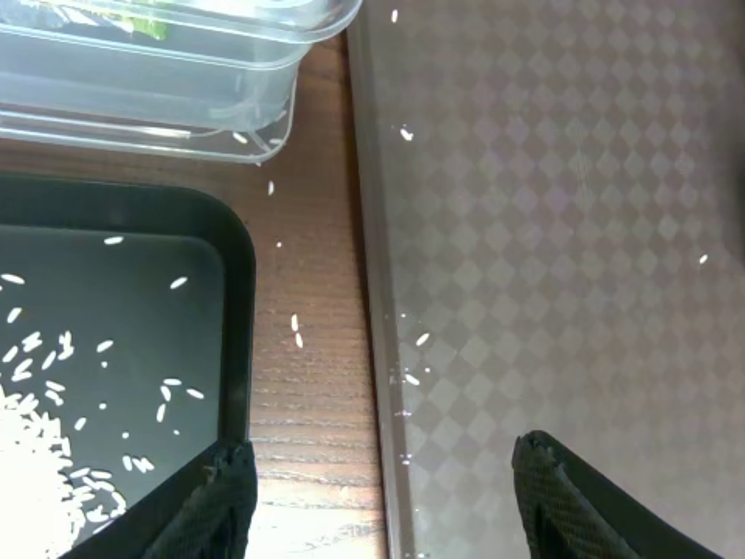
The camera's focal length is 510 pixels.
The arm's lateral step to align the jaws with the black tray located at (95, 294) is 10.9 centimeters left.
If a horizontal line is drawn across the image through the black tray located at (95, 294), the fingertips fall below it.
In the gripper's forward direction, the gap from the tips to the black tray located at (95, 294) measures 9.9 centimeters.
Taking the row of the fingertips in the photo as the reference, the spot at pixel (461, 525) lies below it.
